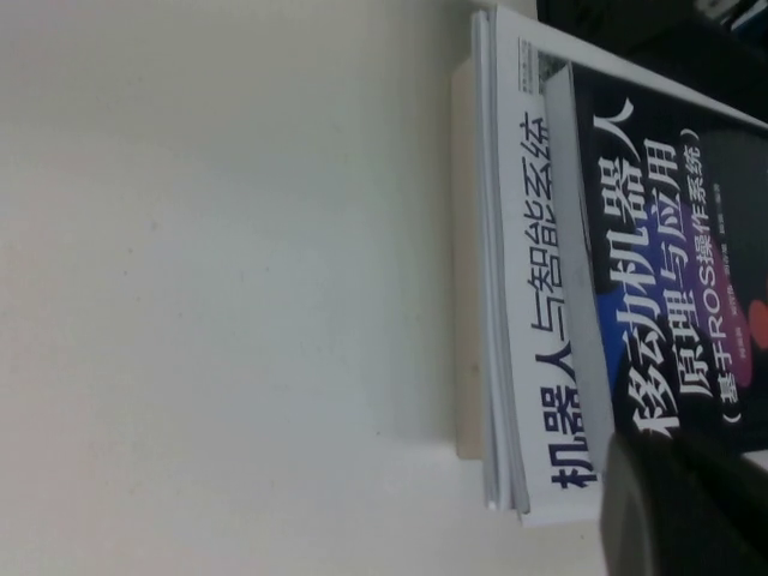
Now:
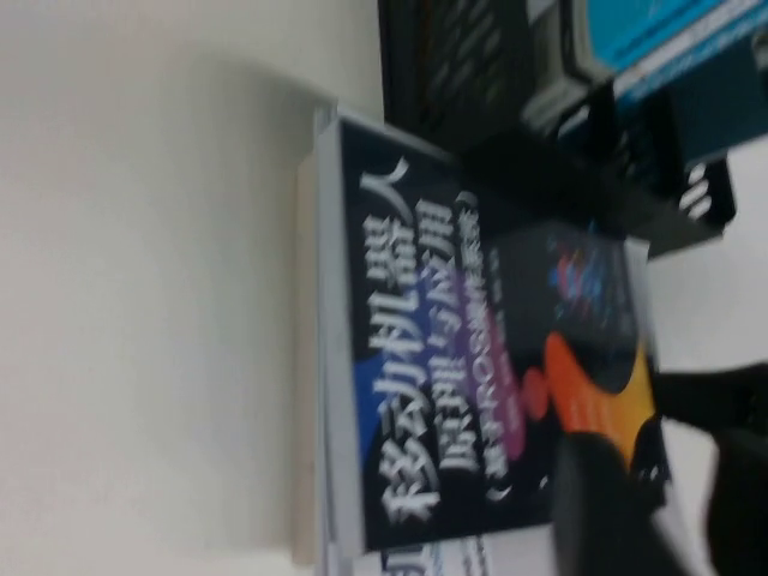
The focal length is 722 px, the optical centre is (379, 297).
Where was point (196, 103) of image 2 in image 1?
[352, 53]
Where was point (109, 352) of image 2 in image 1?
[280, 297]
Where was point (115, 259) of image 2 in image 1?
[283, 209]
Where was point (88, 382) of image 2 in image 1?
[262, 325]
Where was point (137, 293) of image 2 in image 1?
[303, 242]
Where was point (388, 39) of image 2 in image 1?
out of view
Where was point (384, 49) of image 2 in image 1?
out of view
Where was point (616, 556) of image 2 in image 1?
on the gripper
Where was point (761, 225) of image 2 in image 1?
out of view
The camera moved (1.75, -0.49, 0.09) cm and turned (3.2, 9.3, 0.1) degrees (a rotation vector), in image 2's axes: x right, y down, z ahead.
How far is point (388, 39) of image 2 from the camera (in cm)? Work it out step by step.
Same point in image 1: out of view, so can't triangulate
Estimated depth ≈ 44.4 cm
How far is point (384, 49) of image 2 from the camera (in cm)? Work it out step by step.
Same point in image 1: out of view, so can't triangulate
Estimated depth ≈ 44.6 cm
